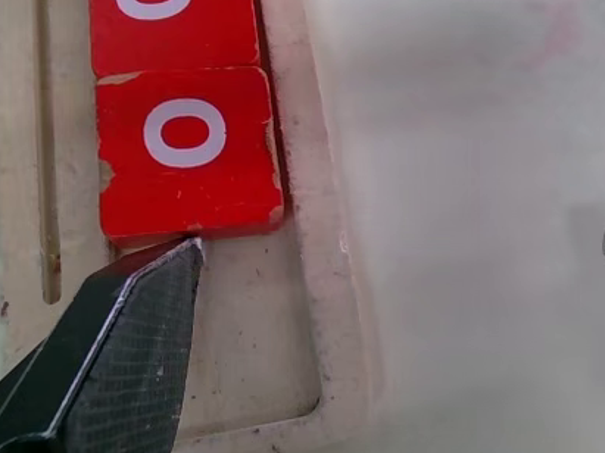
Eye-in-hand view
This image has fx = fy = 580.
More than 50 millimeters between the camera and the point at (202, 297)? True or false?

True

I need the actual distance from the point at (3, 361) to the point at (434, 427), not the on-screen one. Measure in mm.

76 millimeters

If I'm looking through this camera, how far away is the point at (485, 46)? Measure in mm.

127 millimeters

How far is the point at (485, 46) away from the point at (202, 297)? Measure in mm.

82 millimeters

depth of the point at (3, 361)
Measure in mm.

104 millimeters

